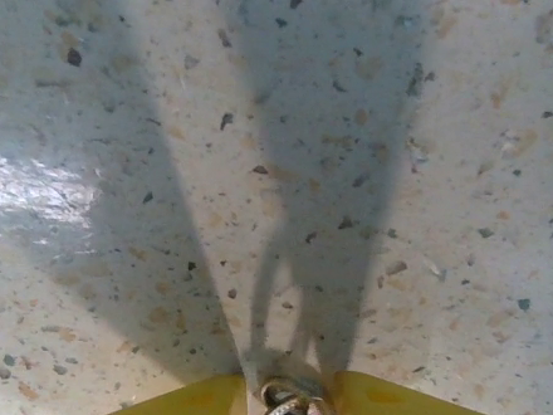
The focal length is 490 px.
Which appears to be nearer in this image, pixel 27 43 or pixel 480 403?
pixel 27 43

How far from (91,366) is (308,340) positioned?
39mm

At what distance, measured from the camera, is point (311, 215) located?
0.078m

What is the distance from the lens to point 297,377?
91 mm

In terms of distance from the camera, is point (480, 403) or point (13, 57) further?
point (480, 403)

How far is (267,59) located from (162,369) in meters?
0.057

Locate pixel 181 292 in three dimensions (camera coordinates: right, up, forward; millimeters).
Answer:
(-16, -14, 82)

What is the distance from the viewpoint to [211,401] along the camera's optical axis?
7.7cm

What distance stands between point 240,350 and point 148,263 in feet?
0.076

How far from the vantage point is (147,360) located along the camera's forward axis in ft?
0.286

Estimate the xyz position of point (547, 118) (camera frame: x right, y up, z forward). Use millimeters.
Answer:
(41, 13, 74)

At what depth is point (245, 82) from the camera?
0.069 metres

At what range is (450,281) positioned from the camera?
0.278 feet

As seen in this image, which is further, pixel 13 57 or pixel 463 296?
pixel 463 296

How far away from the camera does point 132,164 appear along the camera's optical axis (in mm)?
73

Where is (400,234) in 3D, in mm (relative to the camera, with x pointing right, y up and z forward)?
(20, -4, 80)

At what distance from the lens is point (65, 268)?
7.9cm

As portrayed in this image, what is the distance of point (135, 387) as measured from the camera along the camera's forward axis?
0.089 meters

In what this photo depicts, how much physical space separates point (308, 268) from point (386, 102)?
29 millimetres

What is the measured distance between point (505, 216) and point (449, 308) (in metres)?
0.019
